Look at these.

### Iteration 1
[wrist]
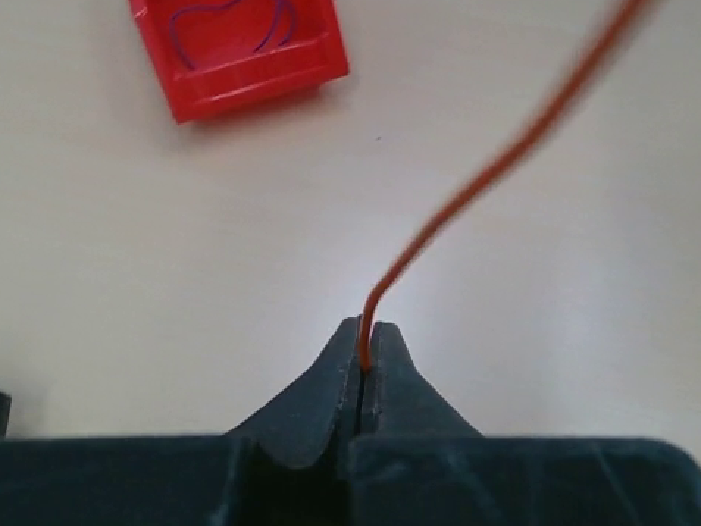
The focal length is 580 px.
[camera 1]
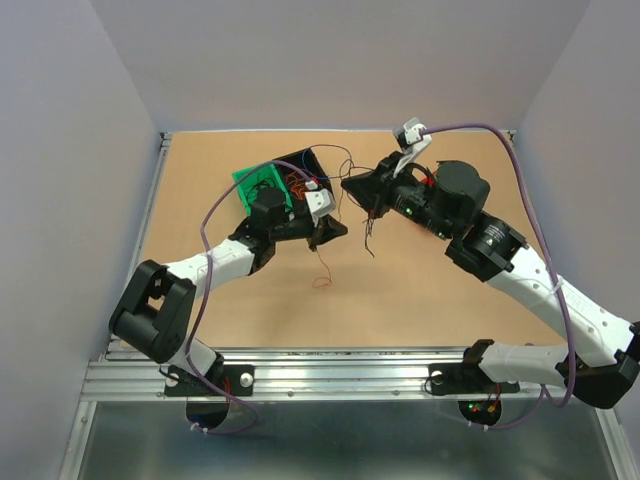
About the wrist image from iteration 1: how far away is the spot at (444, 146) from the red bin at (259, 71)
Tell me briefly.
~0.131 metres
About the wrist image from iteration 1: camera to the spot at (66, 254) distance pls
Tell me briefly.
Its depth is about 0.355 metres.

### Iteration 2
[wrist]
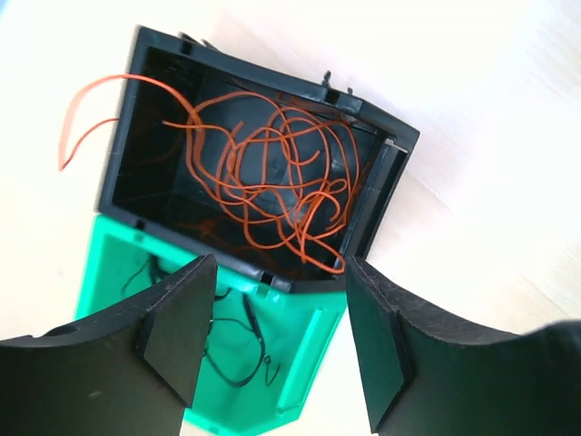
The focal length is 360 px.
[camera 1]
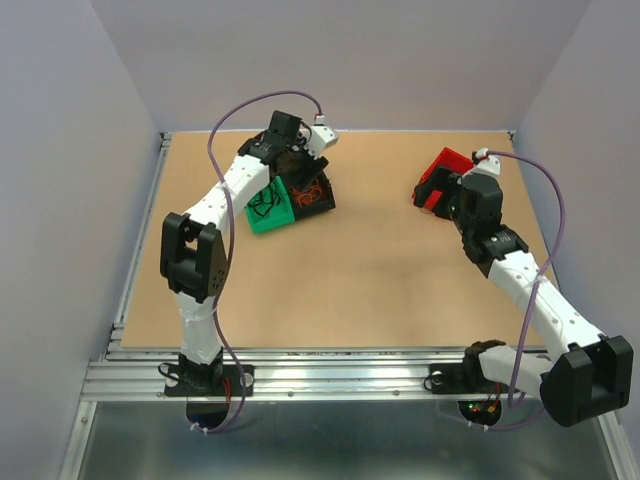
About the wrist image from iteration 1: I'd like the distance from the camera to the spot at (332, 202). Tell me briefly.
It's roughly 0.369 metres from the lens.
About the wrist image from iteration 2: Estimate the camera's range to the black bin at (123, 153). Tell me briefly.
0.232 metres, roughly.
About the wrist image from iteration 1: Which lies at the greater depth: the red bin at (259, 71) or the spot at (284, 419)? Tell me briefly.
The red bin at (259, 71), it's more distant.
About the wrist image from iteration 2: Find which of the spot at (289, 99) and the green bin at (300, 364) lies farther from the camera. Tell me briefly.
The green bin at (300, 364), it's more distant.
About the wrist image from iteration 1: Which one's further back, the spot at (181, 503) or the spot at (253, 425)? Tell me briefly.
Probably the spot at (253, 425).
